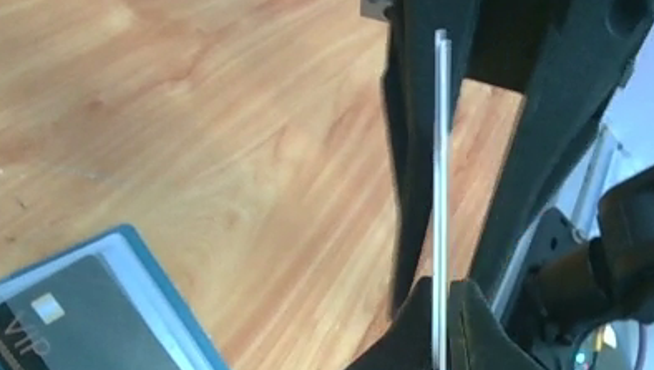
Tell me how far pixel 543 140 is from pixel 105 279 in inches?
9.31

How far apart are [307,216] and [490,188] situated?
0.639 ft

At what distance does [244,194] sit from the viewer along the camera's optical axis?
1.386 feet

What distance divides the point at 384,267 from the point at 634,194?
173 millimetres

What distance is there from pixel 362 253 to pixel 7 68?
0.708 ft

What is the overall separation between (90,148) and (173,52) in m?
0.090

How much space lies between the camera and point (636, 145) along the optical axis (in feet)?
2.536

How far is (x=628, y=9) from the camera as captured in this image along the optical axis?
0.449 ft

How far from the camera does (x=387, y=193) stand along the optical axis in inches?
19.51

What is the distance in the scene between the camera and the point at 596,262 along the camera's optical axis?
485 millimetres

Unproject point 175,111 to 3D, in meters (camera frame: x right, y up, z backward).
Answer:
(-0.082, 0.041, -0.422)

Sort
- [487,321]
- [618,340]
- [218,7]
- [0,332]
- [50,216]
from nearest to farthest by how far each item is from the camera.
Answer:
[487,321], [0,332], [50,216], [218,7], [618,340]

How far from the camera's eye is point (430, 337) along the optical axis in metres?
0.105

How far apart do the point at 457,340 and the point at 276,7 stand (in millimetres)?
445

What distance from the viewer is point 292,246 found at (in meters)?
0.425

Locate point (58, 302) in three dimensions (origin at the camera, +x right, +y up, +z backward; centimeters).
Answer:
(-10.8, -4.9, -31.7)

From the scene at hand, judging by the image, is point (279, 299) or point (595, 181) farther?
point (595, 181)

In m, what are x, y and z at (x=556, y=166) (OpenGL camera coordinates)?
(0.050, 0.004, -0.150)

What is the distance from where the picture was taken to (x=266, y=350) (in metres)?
0.381

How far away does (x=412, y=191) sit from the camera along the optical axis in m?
0.154

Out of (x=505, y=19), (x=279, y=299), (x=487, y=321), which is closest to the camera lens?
(x=487, y=321)

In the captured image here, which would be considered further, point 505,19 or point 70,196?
point 70,196

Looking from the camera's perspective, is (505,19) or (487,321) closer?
(487,321)
